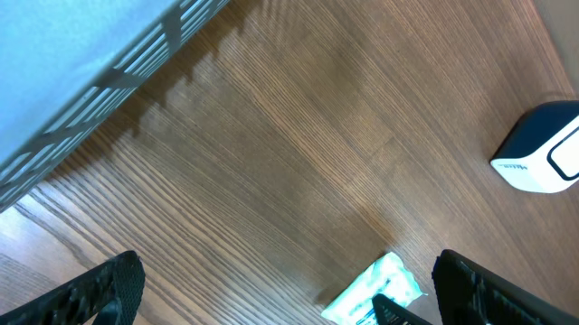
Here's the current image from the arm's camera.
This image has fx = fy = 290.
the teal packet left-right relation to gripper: right
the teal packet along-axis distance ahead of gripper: 22 centimeters
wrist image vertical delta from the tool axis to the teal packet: 24 centimeters down
